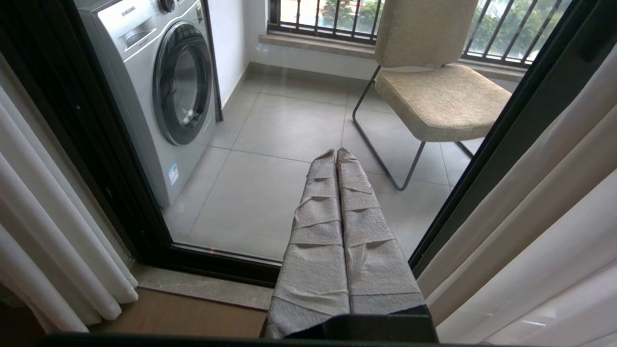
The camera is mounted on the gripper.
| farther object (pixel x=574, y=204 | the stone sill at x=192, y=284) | the stone sill at x=192, y=284 |
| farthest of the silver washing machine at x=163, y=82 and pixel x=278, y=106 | pixel x=278, y=106 |
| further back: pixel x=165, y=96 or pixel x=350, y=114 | pixel x=350, y=114 |
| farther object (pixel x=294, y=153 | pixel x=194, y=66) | pixel x=294, y=153 |
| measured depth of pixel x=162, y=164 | 102.9 cm |
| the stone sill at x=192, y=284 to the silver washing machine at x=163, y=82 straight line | 65.8 cm |
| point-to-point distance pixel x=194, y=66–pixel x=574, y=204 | 112.4 cm |
